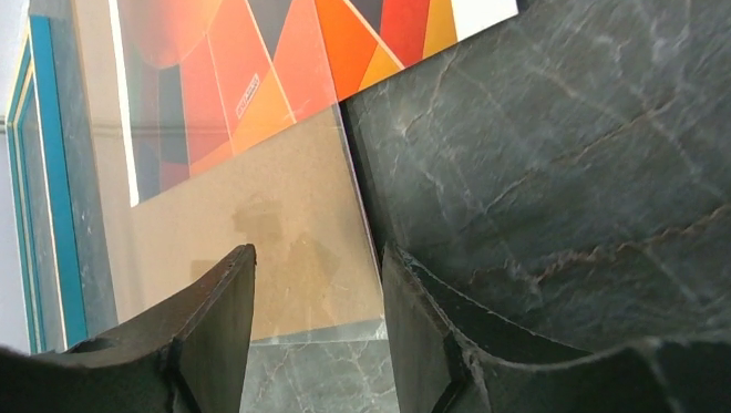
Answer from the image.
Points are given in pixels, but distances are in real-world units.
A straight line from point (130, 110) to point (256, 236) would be 18 cm long.
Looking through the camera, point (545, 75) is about 12 cm away.
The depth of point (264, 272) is 21 cm.
